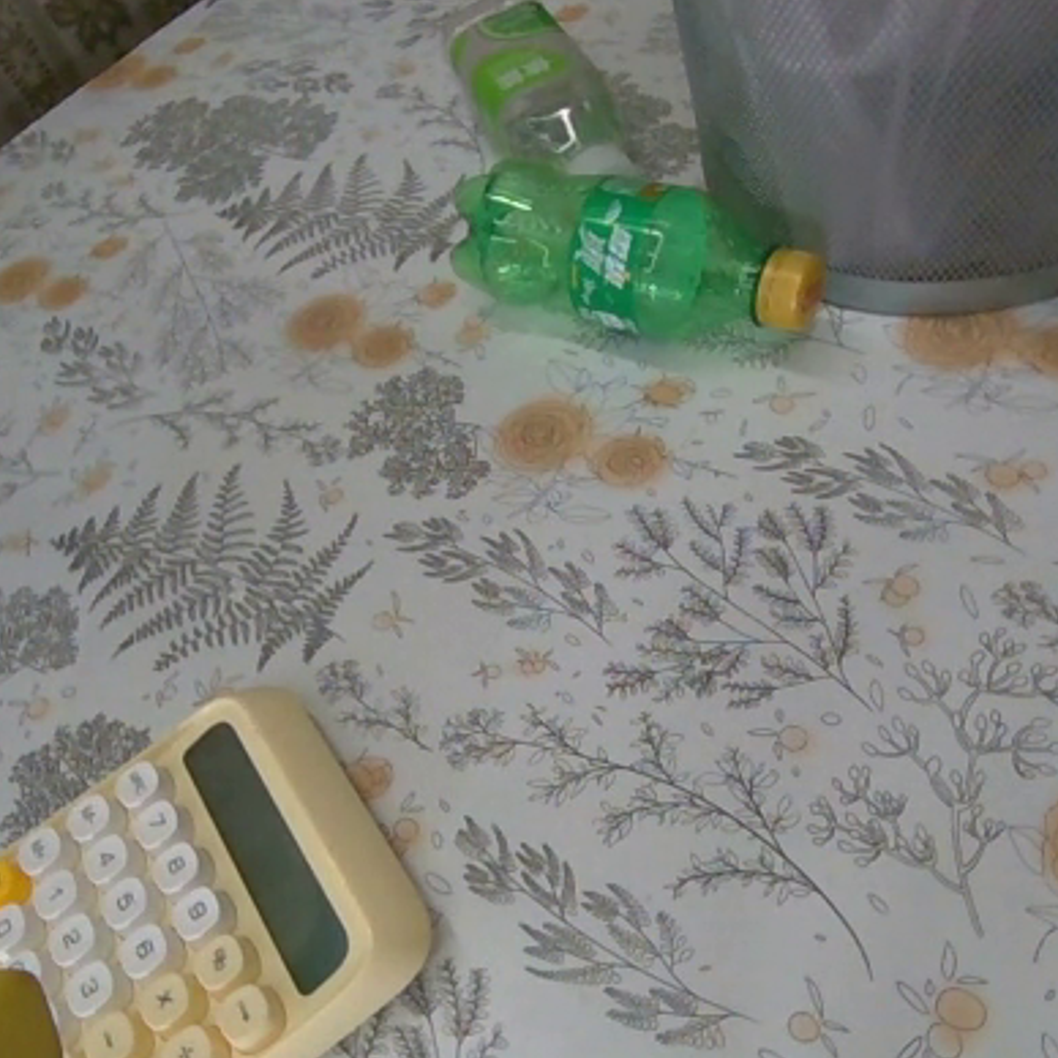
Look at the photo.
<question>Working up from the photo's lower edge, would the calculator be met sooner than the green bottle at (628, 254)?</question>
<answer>yes</answer>
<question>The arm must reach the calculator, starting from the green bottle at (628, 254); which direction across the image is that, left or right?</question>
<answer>left</answer>
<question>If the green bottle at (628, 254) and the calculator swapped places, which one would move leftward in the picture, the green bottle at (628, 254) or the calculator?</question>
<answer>the green bottle</answer>
